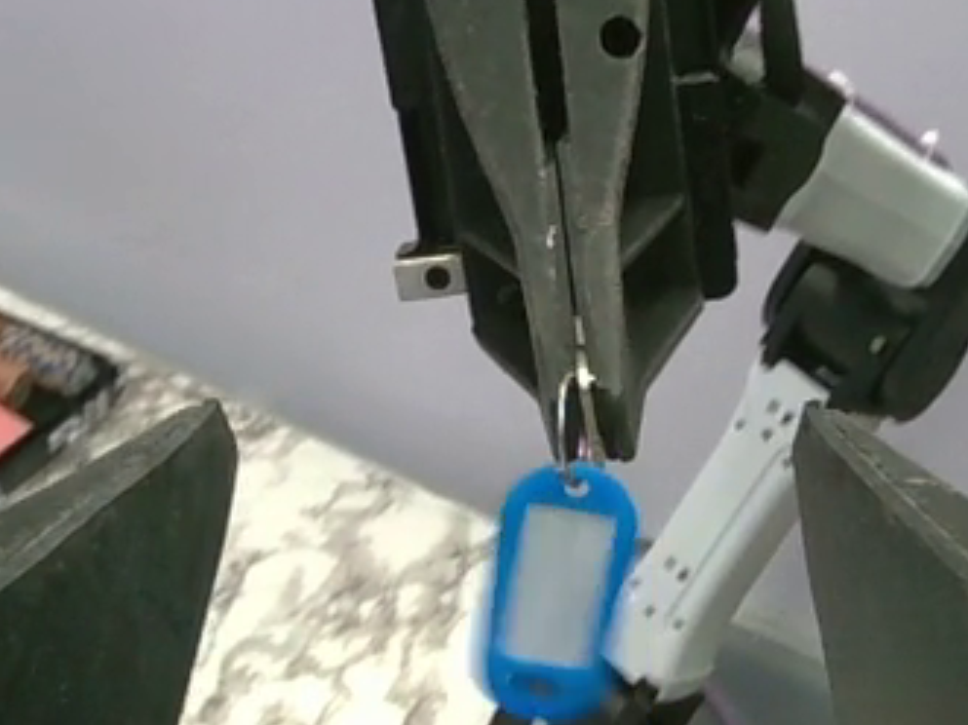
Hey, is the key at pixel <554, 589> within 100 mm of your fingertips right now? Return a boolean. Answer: true
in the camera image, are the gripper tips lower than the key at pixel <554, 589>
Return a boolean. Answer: false
